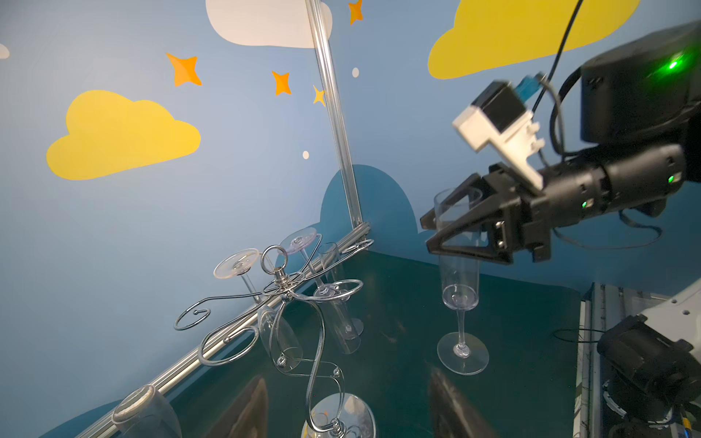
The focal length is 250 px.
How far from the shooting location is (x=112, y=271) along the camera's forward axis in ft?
1.59

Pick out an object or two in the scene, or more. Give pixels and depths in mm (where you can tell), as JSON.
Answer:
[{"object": "table", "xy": [531, 333], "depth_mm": 540}, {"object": "wine glass rack", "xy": [288, 288]}]

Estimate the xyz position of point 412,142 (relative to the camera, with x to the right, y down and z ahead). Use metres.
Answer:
(0.207, -0.288, 0.748)

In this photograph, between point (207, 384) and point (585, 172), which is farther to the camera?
point (207, 384)

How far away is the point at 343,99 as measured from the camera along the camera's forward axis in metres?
0.83

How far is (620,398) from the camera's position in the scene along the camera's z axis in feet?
1.22

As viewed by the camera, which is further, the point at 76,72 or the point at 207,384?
the point at 207,384

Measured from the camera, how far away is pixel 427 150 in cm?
73.2

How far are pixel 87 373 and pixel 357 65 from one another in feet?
3.13

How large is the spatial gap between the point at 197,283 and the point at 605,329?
3.014ft

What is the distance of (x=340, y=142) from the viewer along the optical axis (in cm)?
88.9

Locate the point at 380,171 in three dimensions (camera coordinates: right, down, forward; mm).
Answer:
(125, -239, 867)

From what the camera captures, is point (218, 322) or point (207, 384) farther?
point (218, 322)

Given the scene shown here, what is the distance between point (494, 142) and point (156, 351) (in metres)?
0.73

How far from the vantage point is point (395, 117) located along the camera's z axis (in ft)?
2.45

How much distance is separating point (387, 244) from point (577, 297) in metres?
0.57

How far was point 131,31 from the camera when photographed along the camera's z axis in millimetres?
460

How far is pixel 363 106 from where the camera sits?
797 mm
